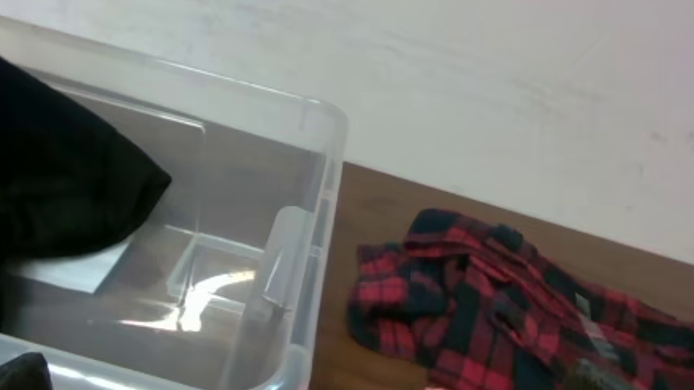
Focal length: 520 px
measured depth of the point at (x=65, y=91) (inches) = 14.7
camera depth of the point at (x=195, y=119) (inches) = 14.6
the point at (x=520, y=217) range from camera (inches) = 24.5
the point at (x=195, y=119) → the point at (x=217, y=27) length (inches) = 9.9
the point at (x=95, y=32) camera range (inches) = 23.5
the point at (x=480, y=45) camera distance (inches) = 22.1
